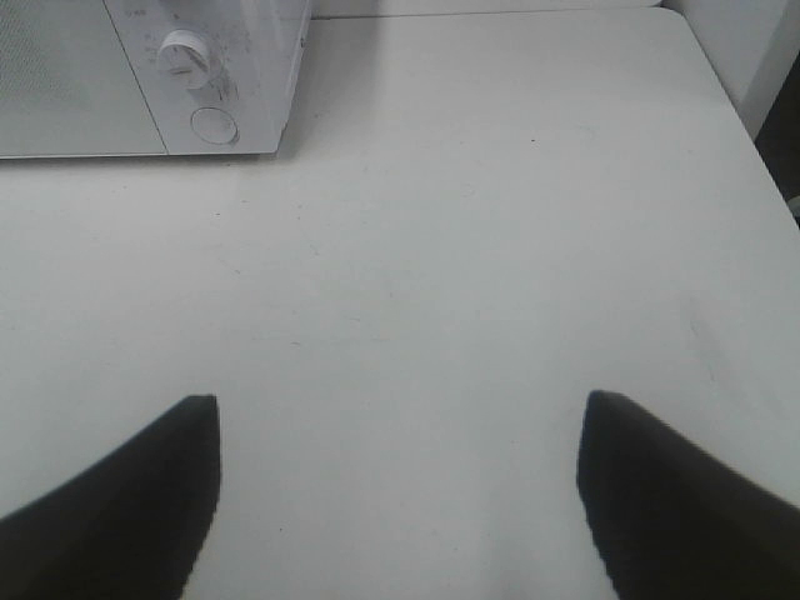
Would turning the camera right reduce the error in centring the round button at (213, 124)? no
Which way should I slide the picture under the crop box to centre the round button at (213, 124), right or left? right
